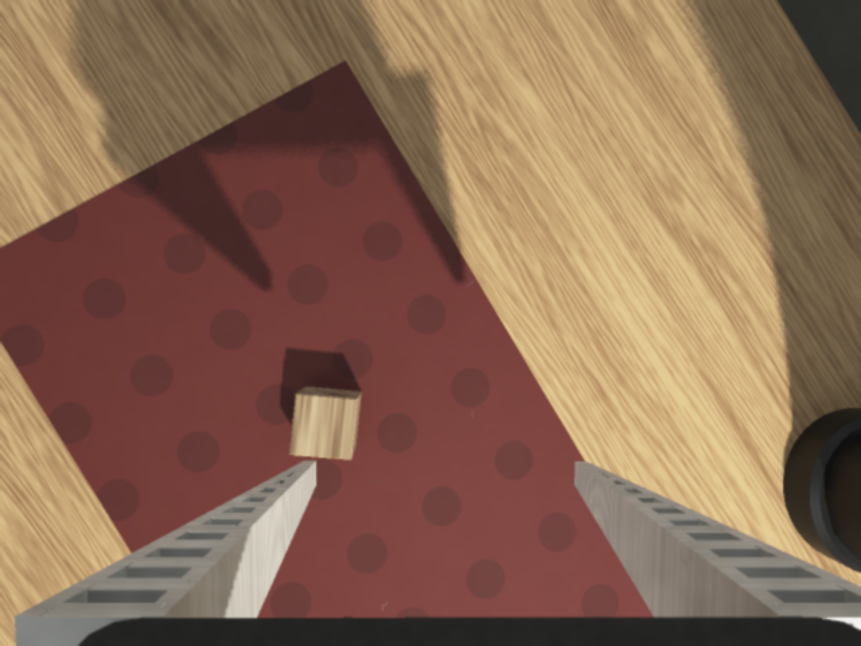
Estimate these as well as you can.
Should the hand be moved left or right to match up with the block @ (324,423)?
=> That's left.
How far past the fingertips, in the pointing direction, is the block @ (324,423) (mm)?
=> About 67 mm along the axis.
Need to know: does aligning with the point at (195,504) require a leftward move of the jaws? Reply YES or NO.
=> YES.
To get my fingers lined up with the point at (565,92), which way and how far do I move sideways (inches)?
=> 2.9 in to the right to line up with the point at (565,92).
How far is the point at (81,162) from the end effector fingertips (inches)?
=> It's 9.8 in.
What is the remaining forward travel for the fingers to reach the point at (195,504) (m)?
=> 0.088 m in the pointing direction.
